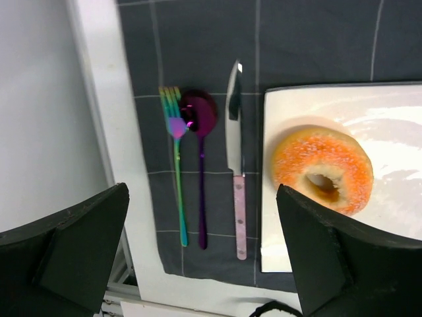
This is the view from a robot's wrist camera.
The spoon at pixel 200,119 sits twelve centimetres from the gripper's fingertips.
Moving straight along its axis, the tool tip reaches the level of the knife at pixel 235,131 after eleven centimetres.
The side of the gripper that the knife at pixel 235,131 is on is the right.
The lateral shift required before the jaws line up with the fork at pixel 174,152 is four centimetres left.
Looking down the gripper's axis, the fingertips are behind the fork at pixel 174,152 by eleven centimetres.
